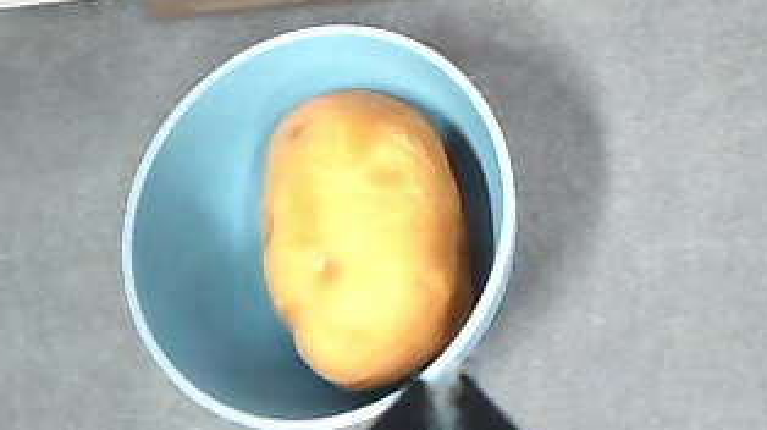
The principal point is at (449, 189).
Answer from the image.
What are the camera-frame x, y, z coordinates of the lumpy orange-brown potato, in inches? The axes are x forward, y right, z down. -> 12.1, -1.0, 0.2
